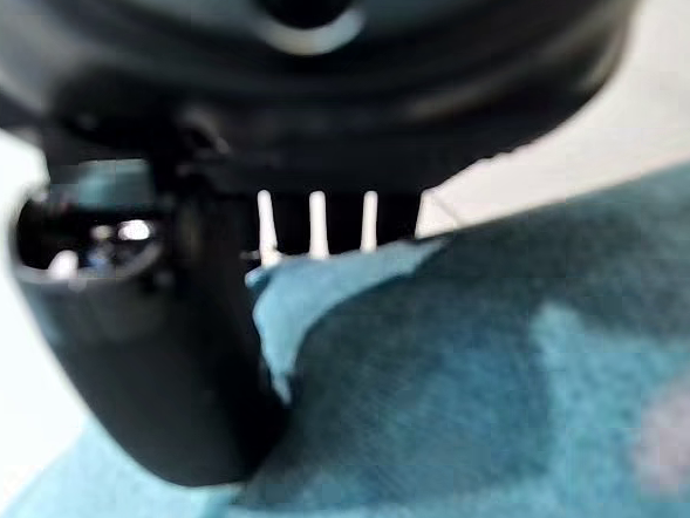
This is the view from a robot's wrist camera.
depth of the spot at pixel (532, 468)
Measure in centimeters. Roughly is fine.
7 centimeters
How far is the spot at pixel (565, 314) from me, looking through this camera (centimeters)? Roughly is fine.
8 centimeters
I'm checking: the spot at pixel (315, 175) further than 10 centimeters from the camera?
no
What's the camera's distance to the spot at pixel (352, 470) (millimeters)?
80 millimeters
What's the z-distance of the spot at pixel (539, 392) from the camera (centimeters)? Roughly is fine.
7 centimeters
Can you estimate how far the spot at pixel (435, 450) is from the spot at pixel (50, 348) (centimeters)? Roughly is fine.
8 centimeters
